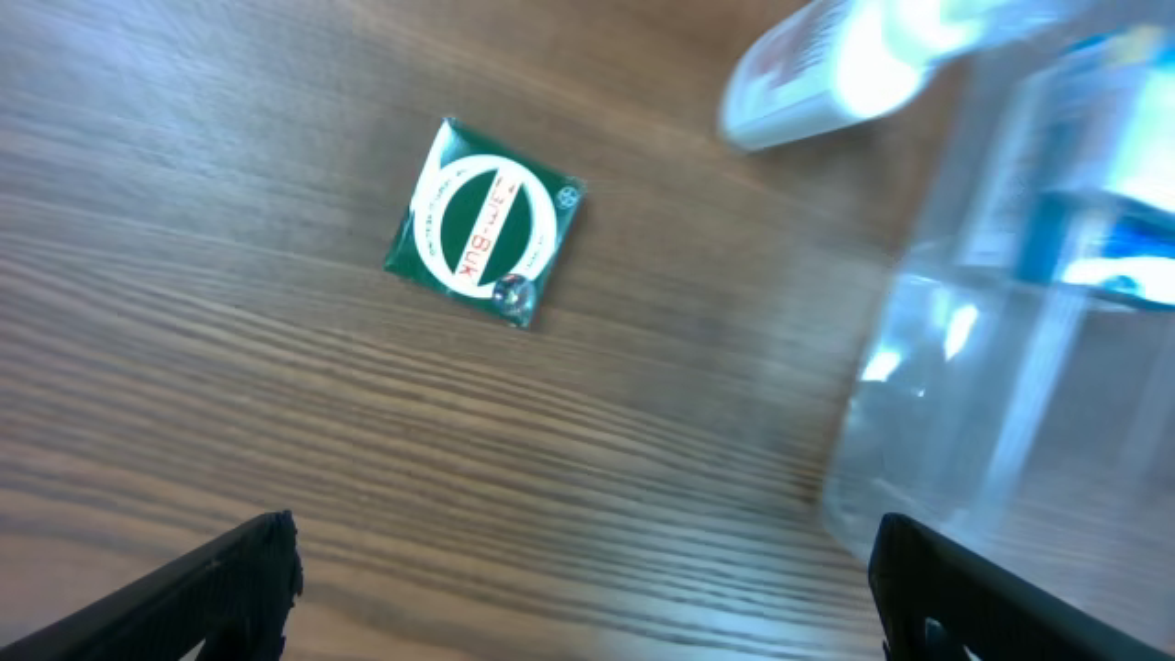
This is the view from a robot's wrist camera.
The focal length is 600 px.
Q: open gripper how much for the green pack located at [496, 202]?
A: Roughly 59 millimetres.
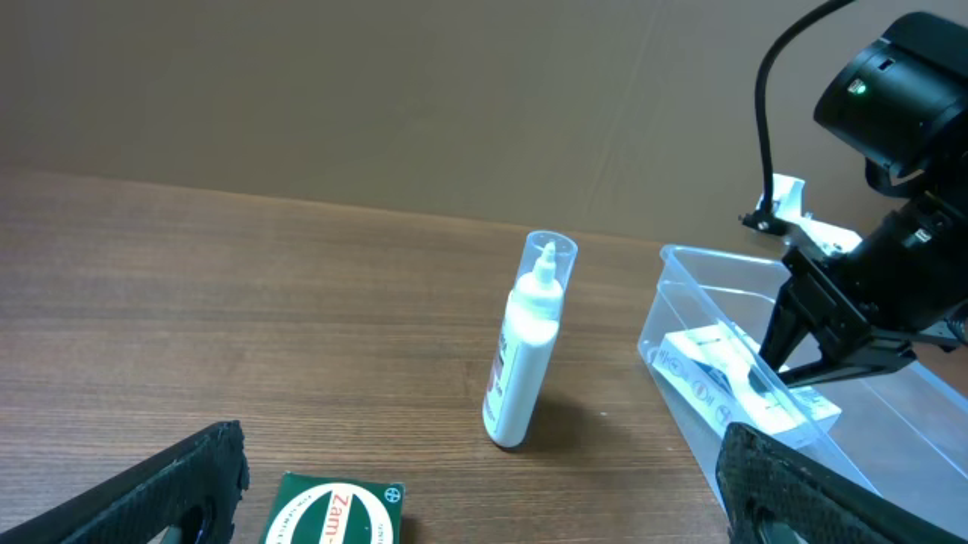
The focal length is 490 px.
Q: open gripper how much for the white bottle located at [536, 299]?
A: Roughly 30 millimetres.
